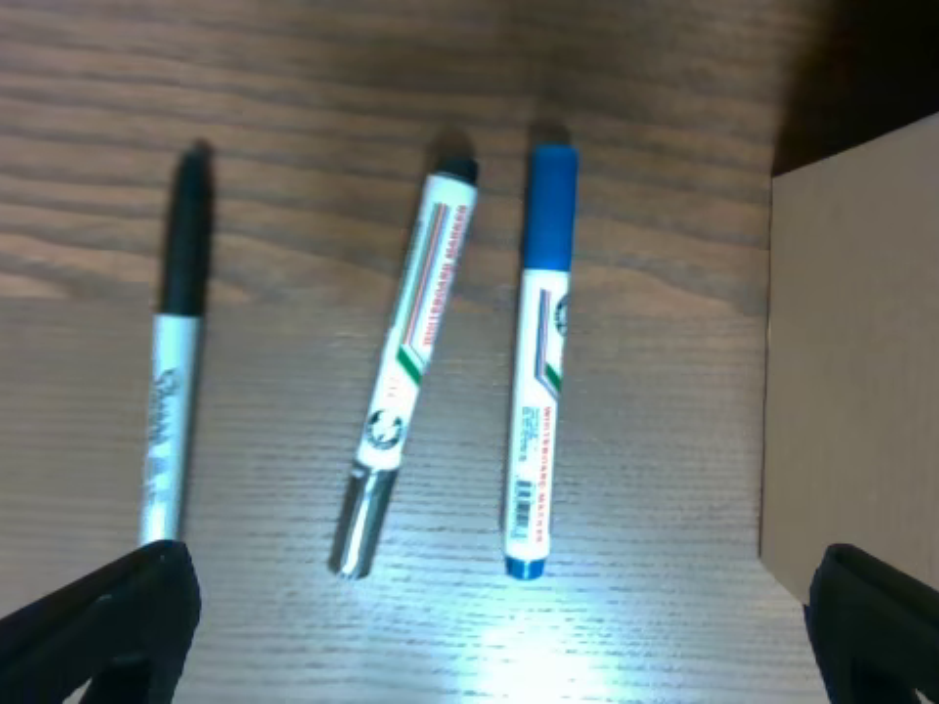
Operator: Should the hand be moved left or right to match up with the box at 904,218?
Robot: right
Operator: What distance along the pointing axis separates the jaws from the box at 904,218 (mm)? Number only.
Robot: 71
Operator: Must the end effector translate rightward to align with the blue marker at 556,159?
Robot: Yes
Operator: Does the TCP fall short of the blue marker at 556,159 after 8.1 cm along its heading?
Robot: Yes
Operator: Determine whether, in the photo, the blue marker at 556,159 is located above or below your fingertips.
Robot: Above
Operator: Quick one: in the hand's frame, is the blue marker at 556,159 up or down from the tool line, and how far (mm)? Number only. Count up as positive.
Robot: 40
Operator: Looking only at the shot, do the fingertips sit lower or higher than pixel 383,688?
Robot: Higher
